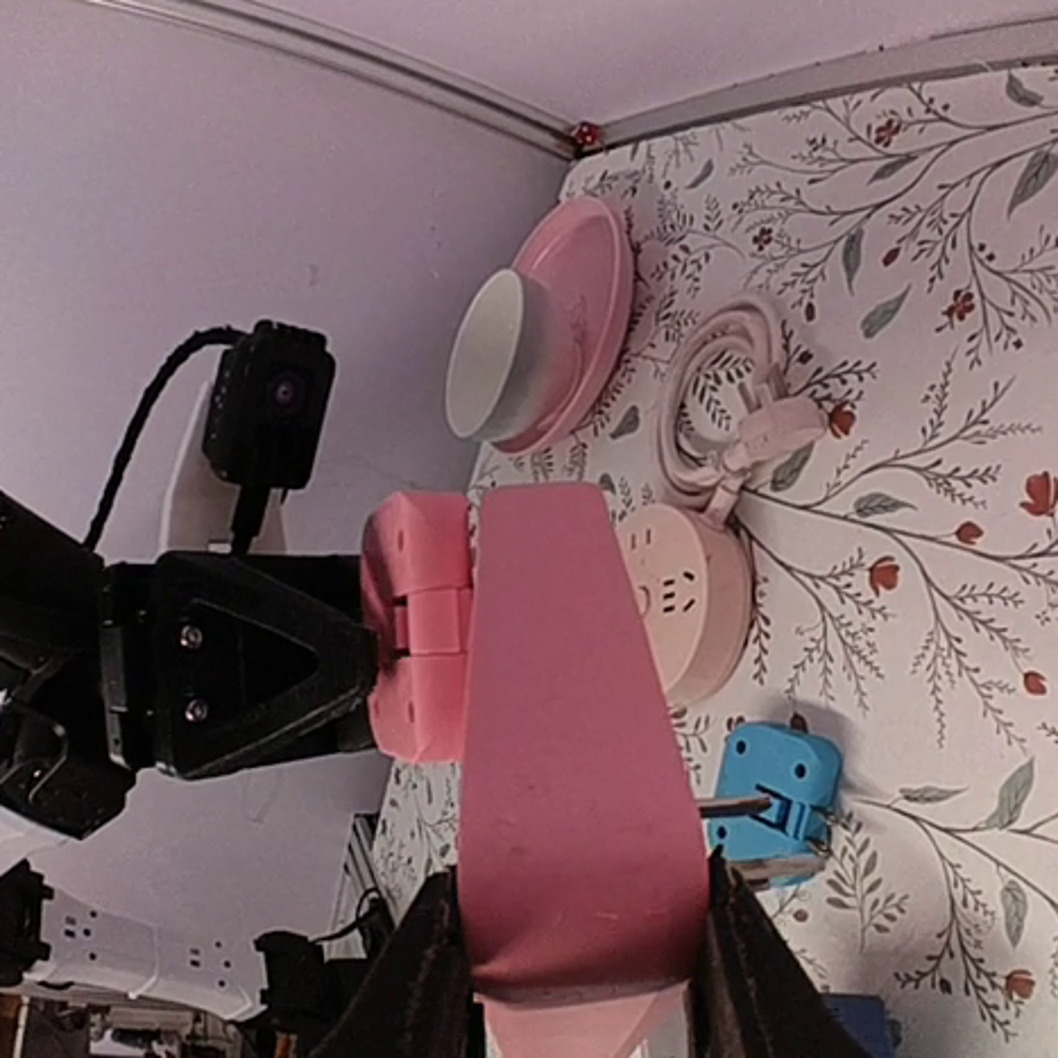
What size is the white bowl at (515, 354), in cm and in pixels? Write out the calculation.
Real span ≈ 10.7 cm
Edge pixels: (491, 441), (538, 285)
Span in pixels = sqrt((538 - 491)^2 + (441 - 285)^2) = 163 px
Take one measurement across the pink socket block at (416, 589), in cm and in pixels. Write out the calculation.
Real span ≈ 6.2 cm
Edge pixels: (416, 495), (416, 762)
Span in pixels = 762 - 495 = 267 px
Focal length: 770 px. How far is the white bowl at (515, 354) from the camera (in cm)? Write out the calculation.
Distance from the camera = focal length * real span / span in pixels = 770 * 10.7 / 163 = 50.5 cm
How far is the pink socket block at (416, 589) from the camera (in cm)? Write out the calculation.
Distance from the camera = focal length * real span / span in pixels = 770 * 6.2 / 267 = 17.9 cm
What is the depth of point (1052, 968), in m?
0.188
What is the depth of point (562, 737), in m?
0.104
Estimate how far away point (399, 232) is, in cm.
64.7
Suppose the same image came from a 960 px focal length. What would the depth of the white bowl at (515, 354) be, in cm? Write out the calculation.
Distance from the camera = focal length * real span / span in pixels = 960 * 10.7 / 163 = 63.0 cm
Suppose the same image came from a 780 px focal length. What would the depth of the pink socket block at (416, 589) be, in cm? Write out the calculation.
Distance from the camera = focal length * real span / span in pixels = 780 * 6.2 / 267 = 18.1 cm
